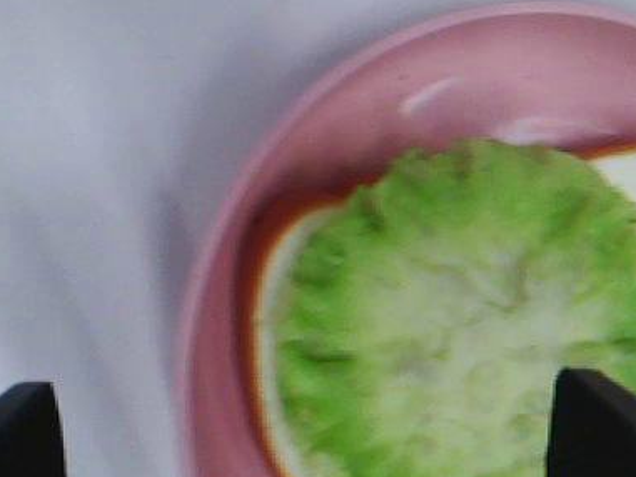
[request] If the left half of the photo were blacked out, could you still see the part of the plate at 558,74?
A. yes
B. no
[reply] A. yes
[request] If the photo were flipped horizontally, which side would the plate at 558,74 be on, right or left?
A. right
B. left
[reply] B. left
